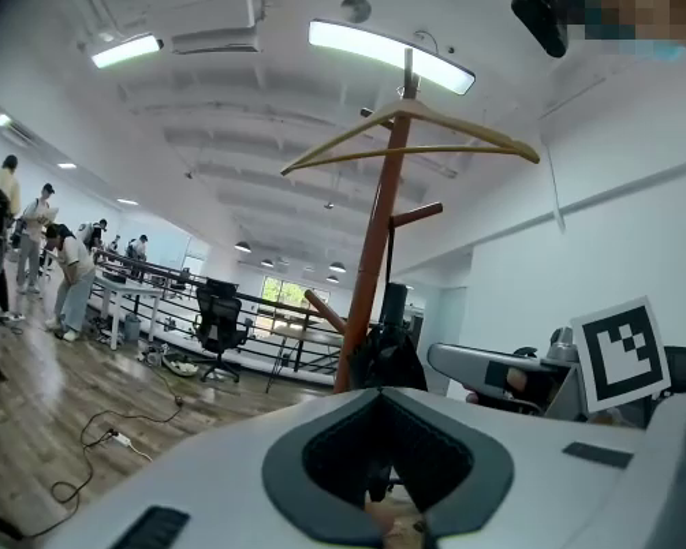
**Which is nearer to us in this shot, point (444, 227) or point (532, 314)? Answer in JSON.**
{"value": "point (532, 314)"}

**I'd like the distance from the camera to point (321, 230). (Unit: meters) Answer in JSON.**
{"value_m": 5.05}

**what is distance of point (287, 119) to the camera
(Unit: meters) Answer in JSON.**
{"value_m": 2.27}

